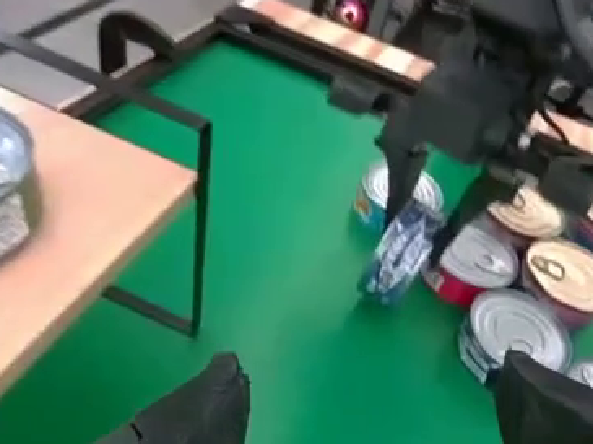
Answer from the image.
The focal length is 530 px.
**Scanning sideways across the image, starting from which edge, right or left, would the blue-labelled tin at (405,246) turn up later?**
Left.

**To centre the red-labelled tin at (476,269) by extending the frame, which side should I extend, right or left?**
Right.

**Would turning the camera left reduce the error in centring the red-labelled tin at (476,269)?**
No.

